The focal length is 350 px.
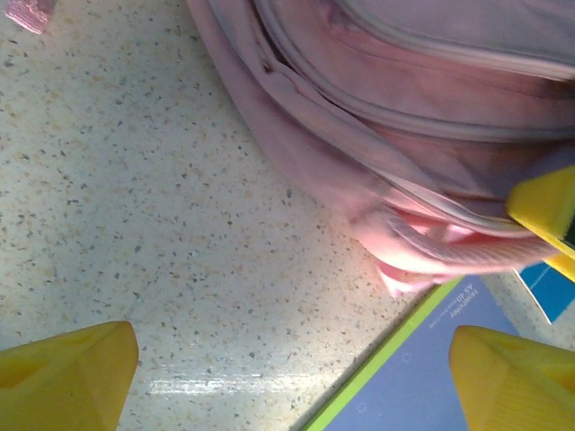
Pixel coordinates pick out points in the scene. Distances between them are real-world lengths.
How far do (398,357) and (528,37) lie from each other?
8.25 inches

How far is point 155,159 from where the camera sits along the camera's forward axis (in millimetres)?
198

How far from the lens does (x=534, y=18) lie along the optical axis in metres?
0.170

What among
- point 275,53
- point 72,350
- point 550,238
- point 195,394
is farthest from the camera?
point 195,394

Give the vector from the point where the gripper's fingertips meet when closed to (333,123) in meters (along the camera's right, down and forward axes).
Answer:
(0.022, -0.079, 0.079)

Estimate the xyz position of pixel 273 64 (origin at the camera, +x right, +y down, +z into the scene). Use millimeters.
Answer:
(-7, -76, 175)

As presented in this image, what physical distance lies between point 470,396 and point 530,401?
23 mm

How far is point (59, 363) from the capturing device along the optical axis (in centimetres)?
6.9

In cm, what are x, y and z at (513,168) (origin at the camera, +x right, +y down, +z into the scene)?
(12.9, -2.7, 19.7)

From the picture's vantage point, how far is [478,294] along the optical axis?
265mm

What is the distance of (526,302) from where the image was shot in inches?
11.11

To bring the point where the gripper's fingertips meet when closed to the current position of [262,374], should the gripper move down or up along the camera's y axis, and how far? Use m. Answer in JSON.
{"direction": "down", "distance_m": 0.069}

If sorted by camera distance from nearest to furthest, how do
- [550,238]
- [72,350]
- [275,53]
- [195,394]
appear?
[72,350], [550,238], [275,53], [195,394]

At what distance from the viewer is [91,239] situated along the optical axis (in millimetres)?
192

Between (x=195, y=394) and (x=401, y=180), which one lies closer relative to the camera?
(x=401, y=180)

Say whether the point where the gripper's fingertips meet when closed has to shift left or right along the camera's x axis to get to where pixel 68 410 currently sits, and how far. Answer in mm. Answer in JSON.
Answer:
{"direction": "left", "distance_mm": 44}

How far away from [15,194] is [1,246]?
0.092ft

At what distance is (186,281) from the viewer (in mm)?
207

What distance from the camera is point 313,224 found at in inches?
8.93

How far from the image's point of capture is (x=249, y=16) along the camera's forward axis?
0.171 m

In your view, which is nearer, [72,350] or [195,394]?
[72,350]

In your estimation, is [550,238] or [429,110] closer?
[550,238]

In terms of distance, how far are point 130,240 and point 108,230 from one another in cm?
1.3

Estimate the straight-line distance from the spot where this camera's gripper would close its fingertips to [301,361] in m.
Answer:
0.152

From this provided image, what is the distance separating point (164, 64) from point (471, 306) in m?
0.269

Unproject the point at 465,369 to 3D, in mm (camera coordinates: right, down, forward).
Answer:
(44, 39, 86)

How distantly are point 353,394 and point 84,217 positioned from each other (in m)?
0.206
